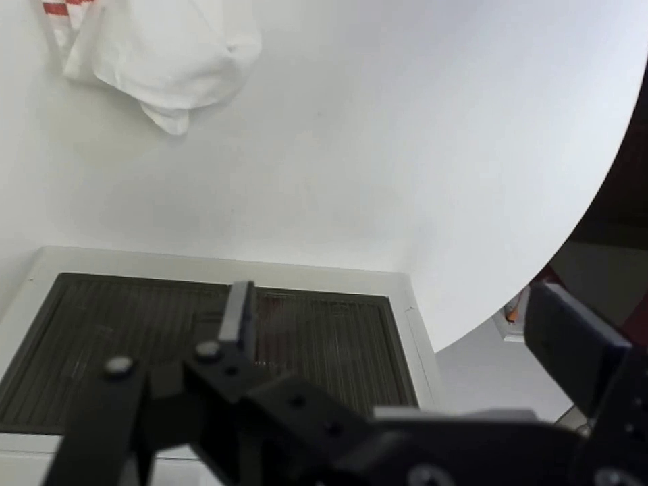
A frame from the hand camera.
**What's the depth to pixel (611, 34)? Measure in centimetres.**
46.6 cm.

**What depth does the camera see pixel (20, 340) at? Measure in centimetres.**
48.1 cm.

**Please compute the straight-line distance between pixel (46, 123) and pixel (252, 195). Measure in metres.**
0.218 m.

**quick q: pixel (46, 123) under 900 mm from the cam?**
Yes.

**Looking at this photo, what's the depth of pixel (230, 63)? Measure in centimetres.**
41.1 cm.

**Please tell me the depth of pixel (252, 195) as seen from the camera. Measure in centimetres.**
54.7 cm.

